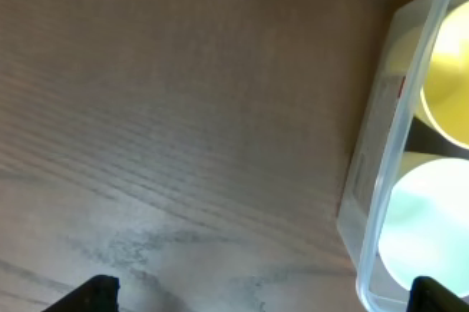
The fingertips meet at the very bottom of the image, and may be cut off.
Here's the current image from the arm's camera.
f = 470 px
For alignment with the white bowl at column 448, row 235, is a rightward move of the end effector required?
yes

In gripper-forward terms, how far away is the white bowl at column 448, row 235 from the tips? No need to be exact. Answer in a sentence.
Projected onto the approach axis, the distance from the fingertips to the white bowl at column 448, row 235 comes to 0.13m.

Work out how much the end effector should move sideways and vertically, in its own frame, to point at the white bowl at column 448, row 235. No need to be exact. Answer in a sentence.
Aligning the claw with the white bowl at column 448, row 235 in the end effector's frame takes 0.10m to the right and 0.08m down.

